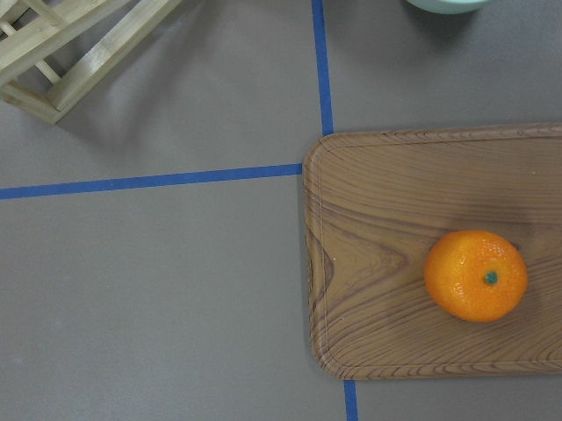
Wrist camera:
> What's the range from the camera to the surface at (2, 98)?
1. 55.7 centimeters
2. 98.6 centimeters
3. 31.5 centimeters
3.
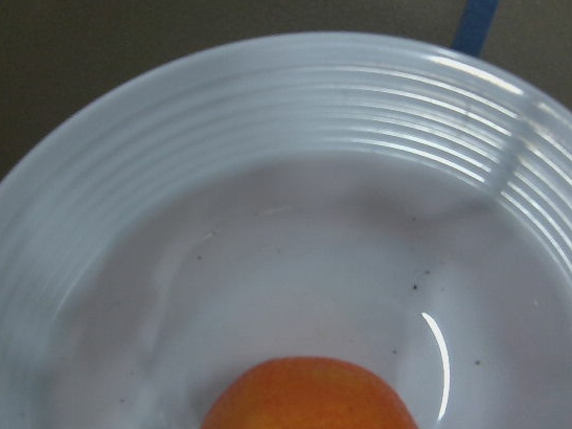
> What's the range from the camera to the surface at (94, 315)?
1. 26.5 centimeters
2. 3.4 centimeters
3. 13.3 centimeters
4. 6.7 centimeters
3.
